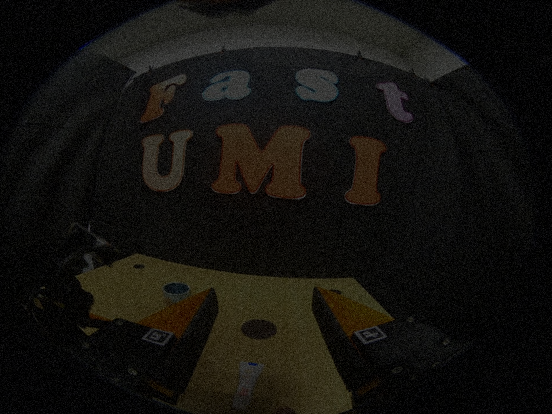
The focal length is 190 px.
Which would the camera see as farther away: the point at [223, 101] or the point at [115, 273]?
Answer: The point at [223, 101]
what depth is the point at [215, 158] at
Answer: 65.0 cm
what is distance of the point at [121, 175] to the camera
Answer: 64.7 cm
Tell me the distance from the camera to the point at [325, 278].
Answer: 70.1 cm
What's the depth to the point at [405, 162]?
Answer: 58.7 cm
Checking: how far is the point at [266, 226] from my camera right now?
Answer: 68.0 cm
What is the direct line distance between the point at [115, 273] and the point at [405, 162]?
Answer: 122.1 cm
